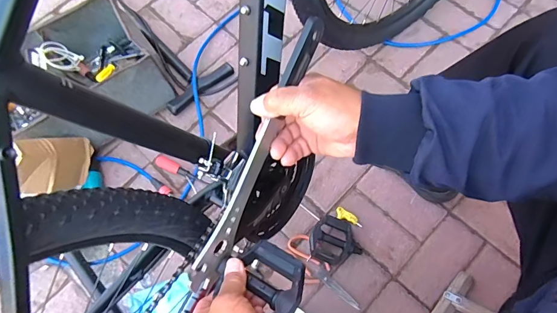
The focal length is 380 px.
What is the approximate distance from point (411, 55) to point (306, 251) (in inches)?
23.17

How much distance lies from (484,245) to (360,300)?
303 mm

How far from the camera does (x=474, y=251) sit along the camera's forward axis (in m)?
0.823

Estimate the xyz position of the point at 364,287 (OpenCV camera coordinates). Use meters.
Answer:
(0.186, 0.285, 0.810)

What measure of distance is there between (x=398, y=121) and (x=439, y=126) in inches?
1.51

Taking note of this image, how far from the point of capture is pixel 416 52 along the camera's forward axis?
3.325 feet

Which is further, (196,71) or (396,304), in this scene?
(196,71)

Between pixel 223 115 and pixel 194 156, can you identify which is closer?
pixel 194 156

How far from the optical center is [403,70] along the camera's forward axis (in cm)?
99.5

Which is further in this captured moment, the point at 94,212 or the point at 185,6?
the point at 185,6

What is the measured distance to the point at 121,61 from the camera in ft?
3.286

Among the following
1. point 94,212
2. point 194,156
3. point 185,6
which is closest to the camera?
point 94,212

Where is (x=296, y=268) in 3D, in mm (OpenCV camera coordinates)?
(20, 126, 423)

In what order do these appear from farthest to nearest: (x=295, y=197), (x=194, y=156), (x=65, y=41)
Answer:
(x=65, y=41) > (x=295, y=197) > (x=194, y=156)

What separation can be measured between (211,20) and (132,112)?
30.55 inches

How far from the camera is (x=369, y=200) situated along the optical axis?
876 millimetres

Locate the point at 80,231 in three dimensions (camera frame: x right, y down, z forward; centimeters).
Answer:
(-18.6, 7.1, 36.3)

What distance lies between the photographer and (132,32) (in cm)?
88.4

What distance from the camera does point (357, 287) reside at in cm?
81.1

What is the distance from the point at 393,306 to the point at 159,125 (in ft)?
2.088

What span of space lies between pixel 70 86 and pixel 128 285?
341mm

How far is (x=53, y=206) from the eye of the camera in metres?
0.348

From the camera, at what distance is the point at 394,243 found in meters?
0.840
